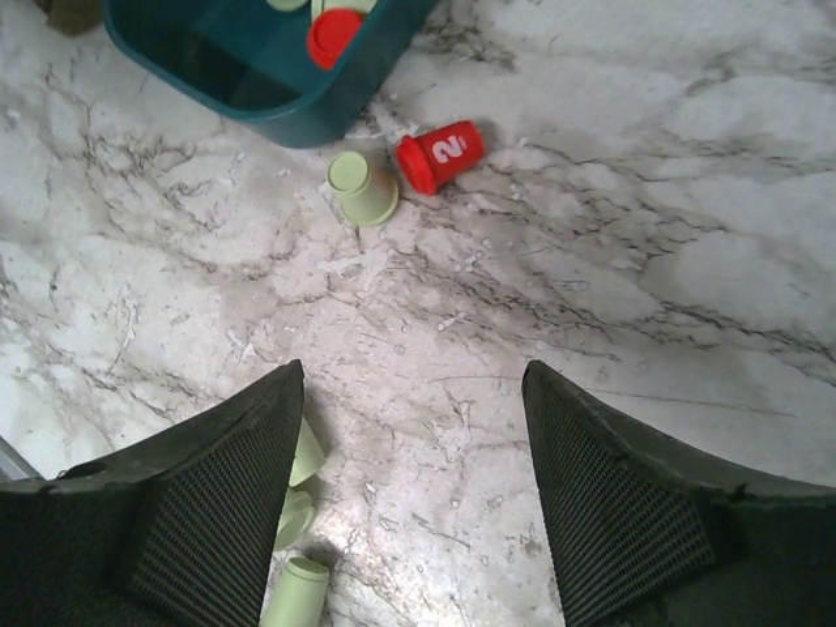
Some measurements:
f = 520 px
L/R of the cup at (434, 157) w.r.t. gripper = right
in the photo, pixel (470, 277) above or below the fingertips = above
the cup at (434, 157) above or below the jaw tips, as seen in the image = above
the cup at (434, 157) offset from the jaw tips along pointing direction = 16.2 centimeters
